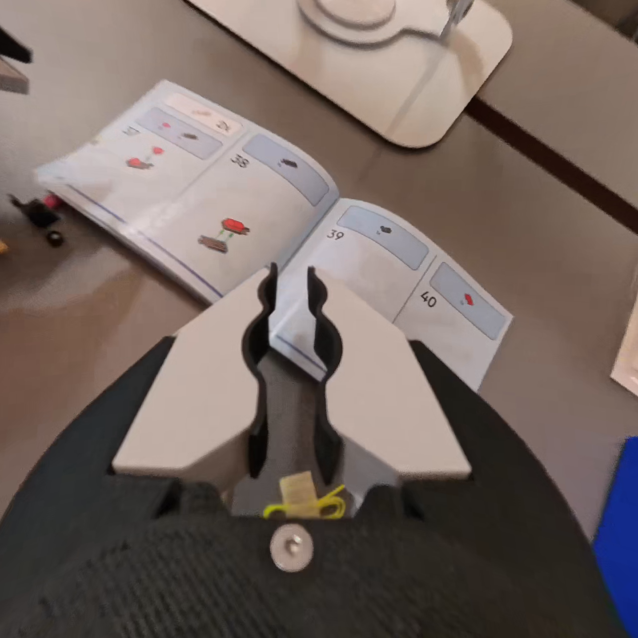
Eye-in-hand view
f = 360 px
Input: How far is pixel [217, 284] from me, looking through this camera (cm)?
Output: 17.7 centimeters
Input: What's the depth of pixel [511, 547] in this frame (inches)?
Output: 2.3 inches
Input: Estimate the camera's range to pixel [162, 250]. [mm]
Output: 170 millimeters
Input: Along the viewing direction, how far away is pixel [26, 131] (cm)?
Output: 19.0 centimeters
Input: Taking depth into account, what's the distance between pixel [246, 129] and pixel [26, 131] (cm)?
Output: 12.8 centimeters
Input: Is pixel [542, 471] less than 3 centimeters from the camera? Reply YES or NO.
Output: NO
